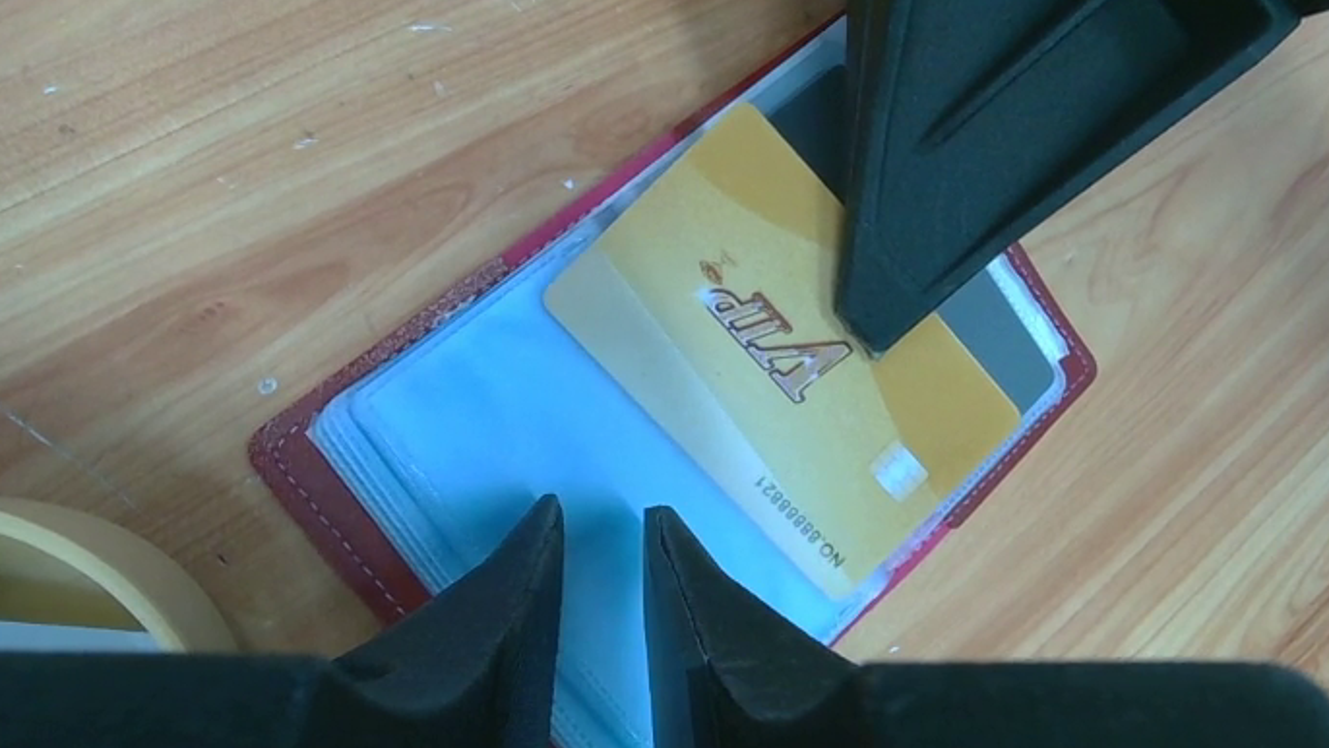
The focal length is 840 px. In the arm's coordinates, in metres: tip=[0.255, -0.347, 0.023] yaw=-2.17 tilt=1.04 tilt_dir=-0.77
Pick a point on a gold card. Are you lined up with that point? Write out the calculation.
Gold card: at (837, 438)
Spot straight below the gripper: (597, 522)
Offset right in the image ≈ 0.046 m
Offset up in the image ≈ 0.018 m
Image right, in the arm's axes = (cos(yaw), sin(yaw)) = (cos(-2.17), sin(-2.17)) = (-0.564, -0.826)
Image up, in the arm's axes = (-sin(yaw), cos(yaw)) = (0.826, -0.564)
Move = offset right * image right + offset up * image up = 0.046 * (-0.564, -0.826) + 0.018 * (0.826, -0.564) = (-0.011, -0.048) m
Target = tip + move = (0.255, -0.347) + (-0.011, -0.048) = (0.244, -0.395) m
Distance to move = sqrt((-0.011)^2 + (-0.048)^2) = 0.049 m
Lined up (within 0.02 m)? 0.049 >= 0.02, so no
